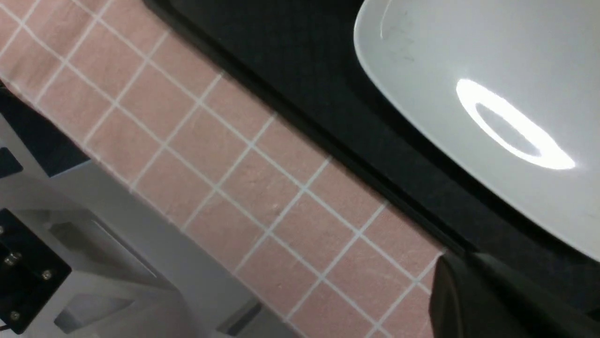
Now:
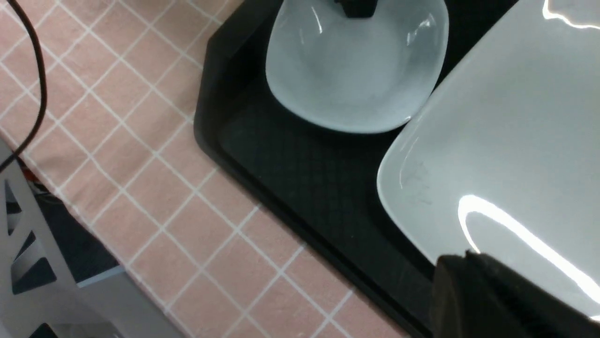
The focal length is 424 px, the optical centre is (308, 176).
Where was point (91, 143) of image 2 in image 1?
[20, 8]
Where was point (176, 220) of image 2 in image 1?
[130, 93]
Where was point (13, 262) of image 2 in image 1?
out of view
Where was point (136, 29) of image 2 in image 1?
out of view
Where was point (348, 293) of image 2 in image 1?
[324, 162]
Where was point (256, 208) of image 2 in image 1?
[218, 77]
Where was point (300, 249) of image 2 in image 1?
[270, 119]
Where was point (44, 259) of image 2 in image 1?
[5, 149]
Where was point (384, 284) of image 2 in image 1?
[361, 151]
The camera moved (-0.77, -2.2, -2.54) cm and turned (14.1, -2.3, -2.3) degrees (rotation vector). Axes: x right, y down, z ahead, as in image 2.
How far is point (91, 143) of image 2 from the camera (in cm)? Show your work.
In image 1: (20, 8)
Lens distortion: small
Without the rotation = (20, 8) rotated by (-14.1, 2.3, 2.3) degrees = (66, 113)
Disparity in y = 113 − 143 = -30 px
Pixels from centre = 113 − 176 = -63 px
Depth = (focal length × move down − pixels from centre × move ahead) / disparity = (424 × (-2.2) − (-63) × (-2.54)) / (-30) = (-932.8 − 160.02) / (-30) = -1092.82 / (-30) = 36.4 cm
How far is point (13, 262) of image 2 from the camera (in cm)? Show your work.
In image 1: out of view, so can't triangulate
Depth by eye ≈ 46.1 cm
